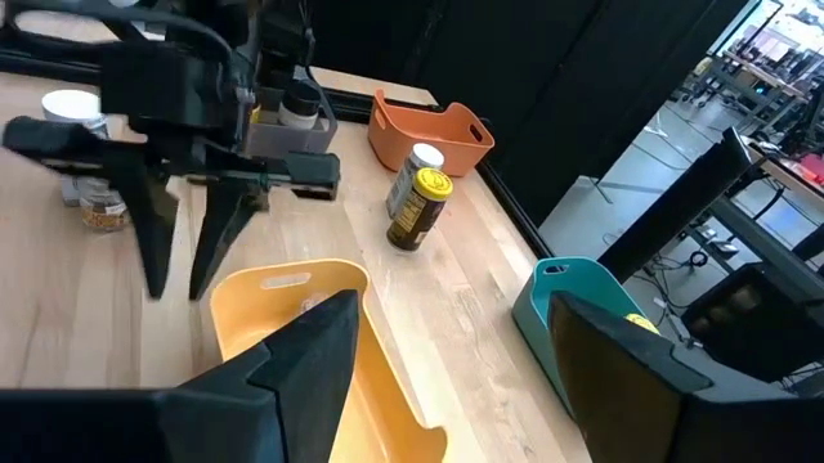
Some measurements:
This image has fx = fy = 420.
1. Give me the signed offset of the black lid from the camera along each of the axes x right, y down, z forward, in m.
(-0.139, -0.167, 0.512)
2. Tell me the coordinates of the jar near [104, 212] in the camera's frame of reference, where the axes are x right, y down, z forward, in m.
(-0.294, -0.020, 0.391)
